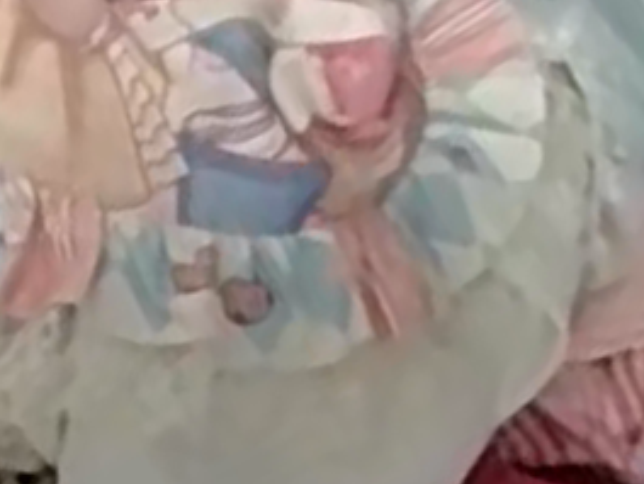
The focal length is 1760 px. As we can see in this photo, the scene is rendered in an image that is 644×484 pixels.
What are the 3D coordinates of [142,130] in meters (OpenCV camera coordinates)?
(-0.073, -0.046, 0.716)

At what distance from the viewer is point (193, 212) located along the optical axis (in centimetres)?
72.6

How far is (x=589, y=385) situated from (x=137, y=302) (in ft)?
0.889

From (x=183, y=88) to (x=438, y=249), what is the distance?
0.484 ft

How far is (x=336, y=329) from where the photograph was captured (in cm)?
74.5

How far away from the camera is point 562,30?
0.907m

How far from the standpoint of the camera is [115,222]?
0.715m

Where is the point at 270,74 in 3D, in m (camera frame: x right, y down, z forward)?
(-0.023, -0.074, 0.780)

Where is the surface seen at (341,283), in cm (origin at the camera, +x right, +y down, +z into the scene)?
(0.8, 1.7, 74.9)

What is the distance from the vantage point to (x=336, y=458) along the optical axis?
0.733 metres

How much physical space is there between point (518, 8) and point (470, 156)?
0.112 m

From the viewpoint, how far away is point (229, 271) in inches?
28.76

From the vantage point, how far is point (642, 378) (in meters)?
0.884

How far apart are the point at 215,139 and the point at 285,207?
0.042 metres

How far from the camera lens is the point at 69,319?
2.312 ft

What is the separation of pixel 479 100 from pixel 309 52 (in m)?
0.095

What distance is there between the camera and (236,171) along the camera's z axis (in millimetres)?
730
